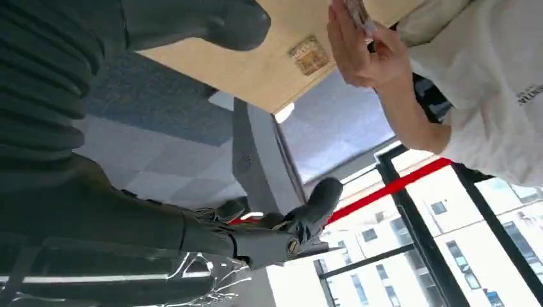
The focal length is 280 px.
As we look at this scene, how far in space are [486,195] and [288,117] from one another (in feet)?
7.322

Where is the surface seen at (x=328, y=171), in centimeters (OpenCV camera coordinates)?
(72.6, 20.1, 355.0)

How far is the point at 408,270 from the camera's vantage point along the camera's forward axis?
10.273 feet

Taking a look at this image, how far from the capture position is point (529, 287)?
243.6cm

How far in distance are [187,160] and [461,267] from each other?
9.396 ft

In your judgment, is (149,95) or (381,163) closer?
(149,95)

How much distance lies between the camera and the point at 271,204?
1254 millimetres

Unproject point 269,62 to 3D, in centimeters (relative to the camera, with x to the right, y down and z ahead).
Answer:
(-0.4, -17.5, 52.3)

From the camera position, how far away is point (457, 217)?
9.502 feet

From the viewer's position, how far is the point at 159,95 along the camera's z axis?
4.949 feet

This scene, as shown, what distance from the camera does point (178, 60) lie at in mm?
450

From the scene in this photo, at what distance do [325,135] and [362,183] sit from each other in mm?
1385

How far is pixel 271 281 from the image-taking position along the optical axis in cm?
282.4

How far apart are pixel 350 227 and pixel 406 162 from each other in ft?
3.590

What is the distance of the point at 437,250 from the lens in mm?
2859

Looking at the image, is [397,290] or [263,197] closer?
[263,197]
